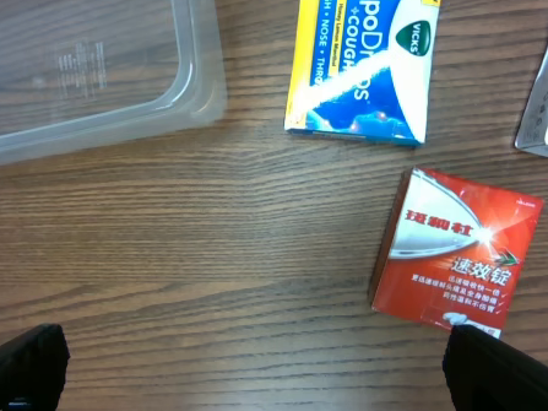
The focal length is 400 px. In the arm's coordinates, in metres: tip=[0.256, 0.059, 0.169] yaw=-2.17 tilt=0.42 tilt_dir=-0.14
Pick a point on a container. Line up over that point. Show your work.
Container: pixel (21, 71)
Spot straight below the gripper: (303, 238)
Error right in the picture ≈ -0.225 m
Error up in the picture ≈ 0.125 m
Picture right, in the arm's axes = (cos(yaw), sin(yaw)) = (cos(-2.17), sin(-2.17)) = (-0.564, -0.826)
Picture up, in the arm's axes = (-sin(yaw), cos(yaw)) = (0.826, -0.564)
Move = error right · picture right + error up · picture up = -0.225 · (-0.564, -0.826) + 0.125 · (0.826, -0.564) = (0.230, 0.115) m
New position = tip + move = (0.256, 0.059) + (0.230, 0.115) = (0.486, 0.174) m
Length of the move = √(0.230² + 0.115²) = 0.257 m
Lined up to begin with (within 0.02 m)? 0.257 ≥ 0.02, so no
